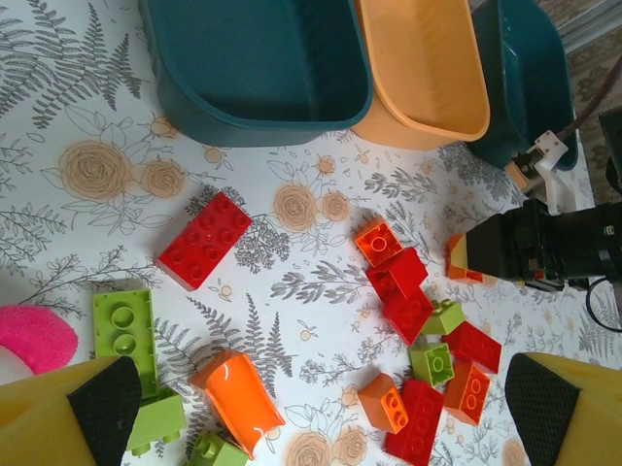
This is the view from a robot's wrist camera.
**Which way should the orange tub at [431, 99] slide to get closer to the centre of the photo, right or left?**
Left

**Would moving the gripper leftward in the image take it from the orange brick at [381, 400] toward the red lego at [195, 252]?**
Yes

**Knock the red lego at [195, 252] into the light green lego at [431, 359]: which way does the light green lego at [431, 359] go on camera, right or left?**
Right

